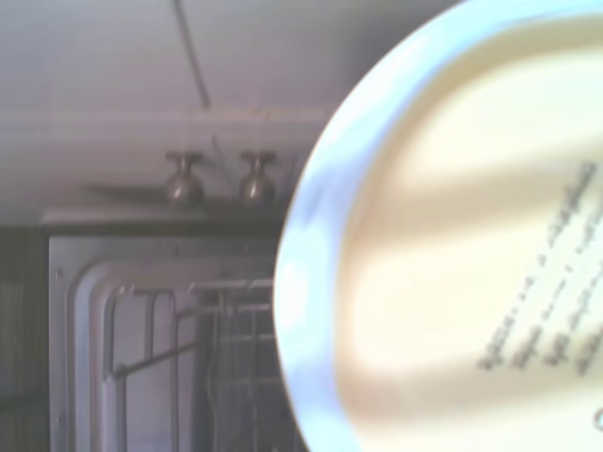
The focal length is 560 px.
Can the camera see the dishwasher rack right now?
Yes
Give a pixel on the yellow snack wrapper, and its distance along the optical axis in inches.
I can't tell, because I don't see any yellow snack wrapper.
